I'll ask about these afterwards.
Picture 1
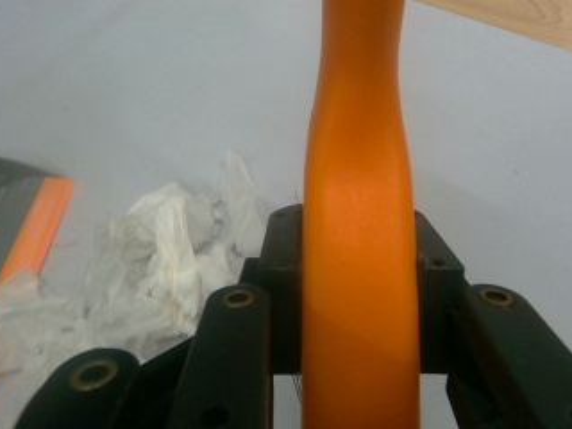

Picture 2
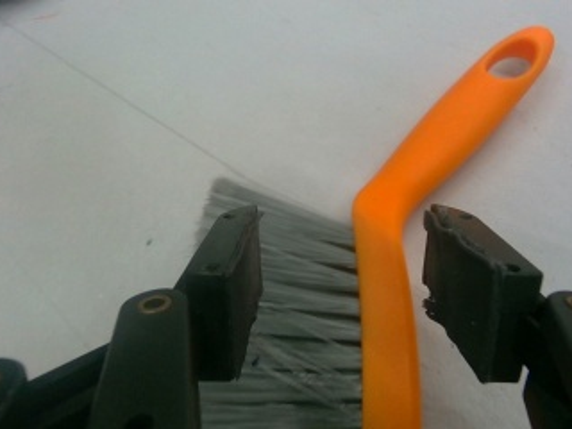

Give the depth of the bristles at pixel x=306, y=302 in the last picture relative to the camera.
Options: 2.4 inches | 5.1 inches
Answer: 5.1 inches
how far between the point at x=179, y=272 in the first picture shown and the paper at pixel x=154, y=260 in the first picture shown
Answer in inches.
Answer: 0.6 inches
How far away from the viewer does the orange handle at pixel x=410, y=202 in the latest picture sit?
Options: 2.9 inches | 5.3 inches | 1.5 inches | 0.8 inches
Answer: 5.3 inches
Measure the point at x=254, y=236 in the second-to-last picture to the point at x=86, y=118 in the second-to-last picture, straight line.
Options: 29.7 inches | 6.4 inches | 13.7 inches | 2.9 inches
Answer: 6.4 inches
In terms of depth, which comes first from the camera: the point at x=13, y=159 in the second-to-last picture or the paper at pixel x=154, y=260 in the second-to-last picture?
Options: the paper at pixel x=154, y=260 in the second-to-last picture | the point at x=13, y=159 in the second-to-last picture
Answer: the paper at pixel x=154, y=260 in the second-to-last picture
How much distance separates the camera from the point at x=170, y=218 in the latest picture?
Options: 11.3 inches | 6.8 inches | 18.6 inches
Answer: 6.8 inches
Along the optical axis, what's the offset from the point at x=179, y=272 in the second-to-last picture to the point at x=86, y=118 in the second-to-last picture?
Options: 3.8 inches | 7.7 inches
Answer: 3.8 inches
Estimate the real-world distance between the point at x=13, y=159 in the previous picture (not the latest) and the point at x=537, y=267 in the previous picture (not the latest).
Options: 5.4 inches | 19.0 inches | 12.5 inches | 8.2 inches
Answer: 12.5 inches
